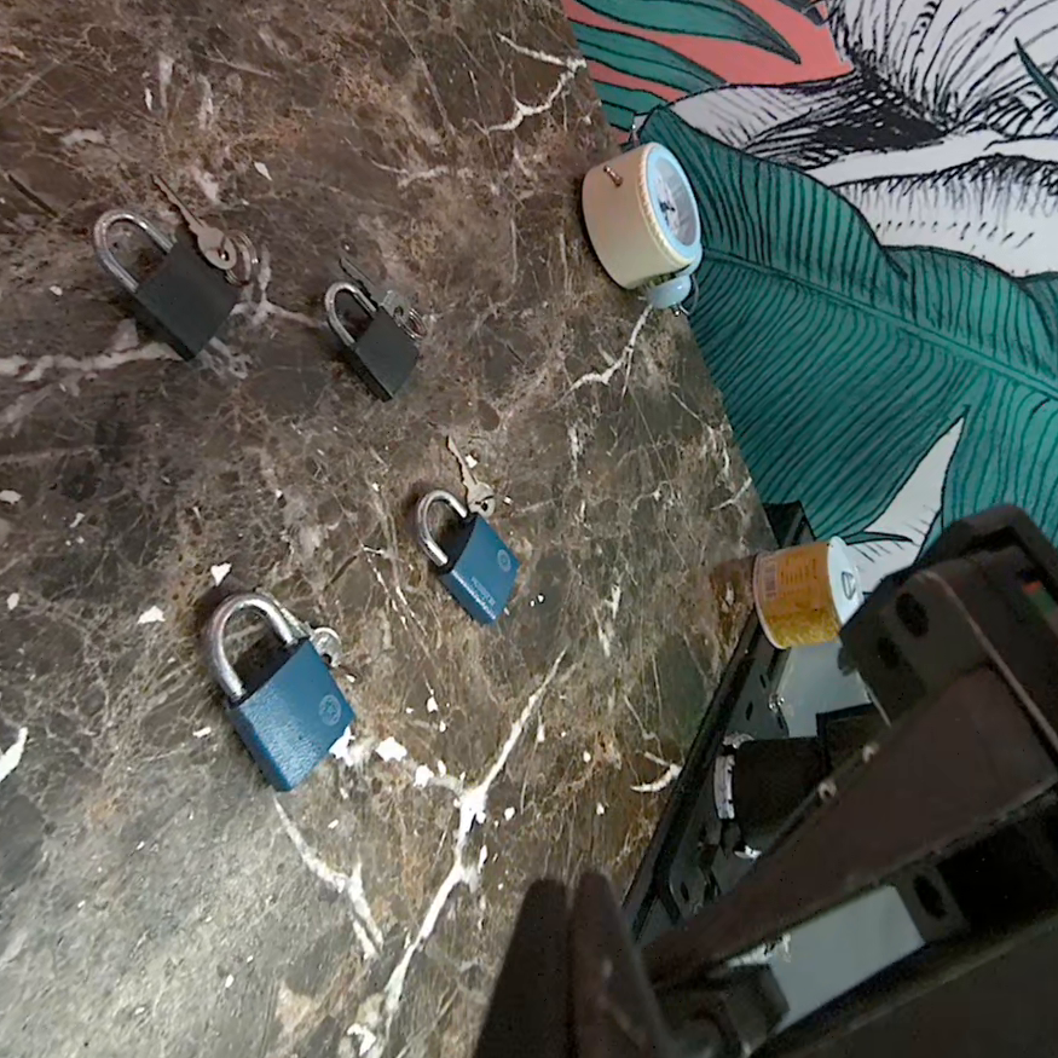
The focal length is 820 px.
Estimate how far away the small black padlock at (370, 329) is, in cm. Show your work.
Real size ≈ 5.3 cm
Opposite edges: (339, 282), (407, 386)
Apparent size = √((407 - 339)² + (386 - 282)²) = 124 px
Depth = focal length · real size / apparent size = 820 · 5.3 / 124 = 35.0 cm
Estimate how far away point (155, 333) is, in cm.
28.8
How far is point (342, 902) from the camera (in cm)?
30.0
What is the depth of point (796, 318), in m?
0.708
